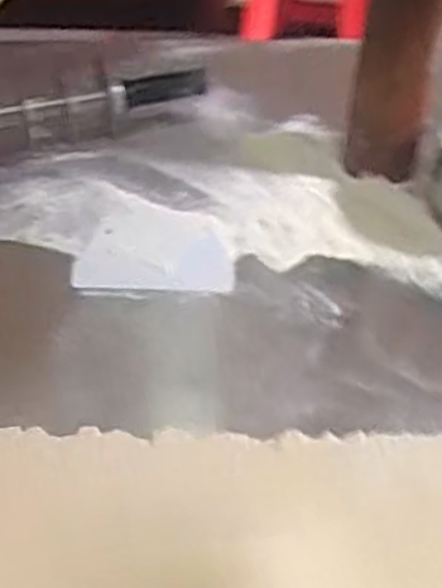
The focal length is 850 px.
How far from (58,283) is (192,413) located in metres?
0.21

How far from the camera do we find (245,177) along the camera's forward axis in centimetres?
96.8

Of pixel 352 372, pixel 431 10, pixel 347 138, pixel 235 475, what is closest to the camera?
pixel 235 475

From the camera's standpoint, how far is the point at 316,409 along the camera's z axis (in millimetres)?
709

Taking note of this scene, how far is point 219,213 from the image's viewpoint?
2.983 feet

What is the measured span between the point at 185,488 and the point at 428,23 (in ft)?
1.65

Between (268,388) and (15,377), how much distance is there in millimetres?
220

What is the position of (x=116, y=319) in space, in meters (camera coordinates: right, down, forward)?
(-0.097, 0.025, 0.787)

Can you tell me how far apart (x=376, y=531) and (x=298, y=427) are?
4.51 inches

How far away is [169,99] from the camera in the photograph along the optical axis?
1017 mm

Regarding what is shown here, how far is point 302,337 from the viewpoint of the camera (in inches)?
30.52

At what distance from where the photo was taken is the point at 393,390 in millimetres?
736

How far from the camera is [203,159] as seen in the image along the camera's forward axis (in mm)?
1042

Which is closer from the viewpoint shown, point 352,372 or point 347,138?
point 352,372

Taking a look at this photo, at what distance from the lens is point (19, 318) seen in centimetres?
79.4

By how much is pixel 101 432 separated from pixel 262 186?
385 mm

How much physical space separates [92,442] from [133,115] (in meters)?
0.47

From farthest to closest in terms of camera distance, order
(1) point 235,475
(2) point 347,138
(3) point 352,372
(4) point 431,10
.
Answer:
(2) point 347,138 → (4) point 431,10 → (3) point 352,372 → (1) point 235,475

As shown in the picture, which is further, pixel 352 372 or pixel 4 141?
pixel 4 141

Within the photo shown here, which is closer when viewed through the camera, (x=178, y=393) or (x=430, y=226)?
(x=178, y=393)

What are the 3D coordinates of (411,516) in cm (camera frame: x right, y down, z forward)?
(14.4, 16.8, 62.9)

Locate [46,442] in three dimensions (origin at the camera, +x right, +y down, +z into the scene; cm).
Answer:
(-14.2, 12.0, 67.1)

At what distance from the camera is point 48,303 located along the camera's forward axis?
802 millimetres
